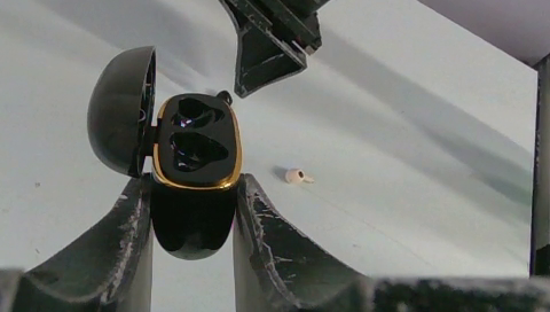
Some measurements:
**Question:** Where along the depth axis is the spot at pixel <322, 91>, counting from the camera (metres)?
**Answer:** 0.59 m

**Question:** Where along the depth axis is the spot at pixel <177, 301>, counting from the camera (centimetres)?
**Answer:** 3 cm

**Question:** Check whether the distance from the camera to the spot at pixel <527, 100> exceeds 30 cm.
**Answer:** yes

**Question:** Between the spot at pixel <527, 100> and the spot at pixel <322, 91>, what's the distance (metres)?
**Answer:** 0.34 m

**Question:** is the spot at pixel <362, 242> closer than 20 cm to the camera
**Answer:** no

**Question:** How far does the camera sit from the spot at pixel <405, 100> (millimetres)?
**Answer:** 638 mm

